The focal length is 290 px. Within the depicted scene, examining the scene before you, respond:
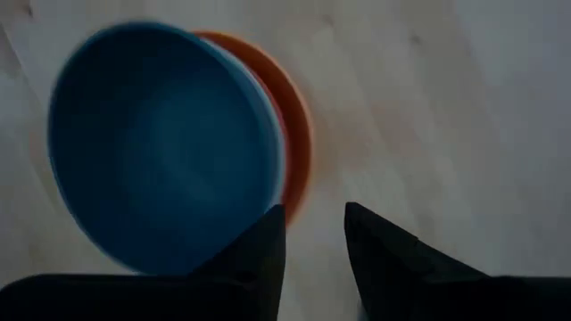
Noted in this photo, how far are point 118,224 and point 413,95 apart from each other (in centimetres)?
23.1

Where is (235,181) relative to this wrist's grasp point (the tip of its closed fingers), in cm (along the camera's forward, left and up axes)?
(10.3, 4.8, 0.4)

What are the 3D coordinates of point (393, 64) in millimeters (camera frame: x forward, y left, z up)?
(225, -81, 75)

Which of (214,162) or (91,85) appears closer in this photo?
(91,85)

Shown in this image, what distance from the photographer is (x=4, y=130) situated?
309mm

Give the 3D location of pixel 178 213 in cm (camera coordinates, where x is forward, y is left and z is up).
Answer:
(21.2, 8.0, -3.8)

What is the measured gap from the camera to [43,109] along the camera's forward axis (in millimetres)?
295

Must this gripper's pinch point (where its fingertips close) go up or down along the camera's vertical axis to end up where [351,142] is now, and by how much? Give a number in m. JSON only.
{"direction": "up", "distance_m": 0.034}

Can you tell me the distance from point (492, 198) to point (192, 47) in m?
0.24

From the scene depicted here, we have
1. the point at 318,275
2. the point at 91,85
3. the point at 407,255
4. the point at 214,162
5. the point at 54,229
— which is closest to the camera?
the point at 407,255

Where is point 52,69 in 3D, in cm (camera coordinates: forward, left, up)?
(28.7, 23.5, 9.1)

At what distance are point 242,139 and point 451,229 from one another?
179 millimetres

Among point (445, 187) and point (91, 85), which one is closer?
point (91, 85)

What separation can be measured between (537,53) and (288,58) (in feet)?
0.59

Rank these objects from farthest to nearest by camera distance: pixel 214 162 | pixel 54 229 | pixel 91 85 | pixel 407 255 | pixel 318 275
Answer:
1. pixel 54 229
2. pixel 318 275
3. pixel 214 162
4. pixel 91 85
5. pixel 407 255

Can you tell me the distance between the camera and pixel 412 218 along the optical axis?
0.24 m

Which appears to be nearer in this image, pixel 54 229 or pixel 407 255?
pixel 407 255

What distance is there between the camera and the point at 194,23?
252mm

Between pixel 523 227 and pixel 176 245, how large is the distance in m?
0.26

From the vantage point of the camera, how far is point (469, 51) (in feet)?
0.70

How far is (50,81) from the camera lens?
0.29 metres

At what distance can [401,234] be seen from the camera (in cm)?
7.7

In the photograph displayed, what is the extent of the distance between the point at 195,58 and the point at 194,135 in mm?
58

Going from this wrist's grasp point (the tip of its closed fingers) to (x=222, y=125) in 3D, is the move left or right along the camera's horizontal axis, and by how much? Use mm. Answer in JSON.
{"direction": "left", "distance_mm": 57}

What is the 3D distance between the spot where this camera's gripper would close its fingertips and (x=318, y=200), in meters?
0.14

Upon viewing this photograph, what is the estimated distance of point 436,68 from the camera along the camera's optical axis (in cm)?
21.9

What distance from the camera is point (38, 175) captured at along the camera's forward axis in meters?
0.31
